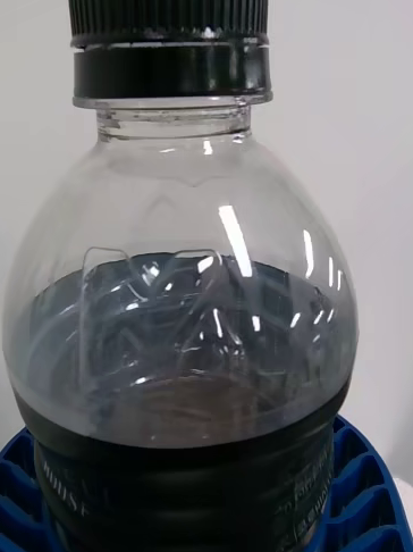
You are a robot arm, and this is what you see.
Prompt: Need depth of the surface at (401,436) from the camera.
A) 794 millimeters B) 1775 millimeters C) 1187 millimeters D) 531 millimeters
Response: A)

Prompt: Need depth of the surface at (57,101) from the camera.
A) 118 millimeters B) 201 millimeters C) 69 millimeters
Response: B)

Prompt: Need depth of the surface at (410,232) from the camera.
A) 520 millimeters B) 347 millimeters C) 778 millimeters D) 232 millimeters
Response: A)

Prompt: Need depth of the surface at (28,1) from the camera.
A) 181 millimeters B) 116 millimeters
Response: A)

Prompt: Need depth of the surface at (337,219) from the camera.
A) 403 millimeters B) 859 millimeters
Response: A)

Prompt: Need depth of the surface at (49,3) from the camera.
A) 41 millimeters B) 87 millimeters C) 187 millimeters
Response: C)

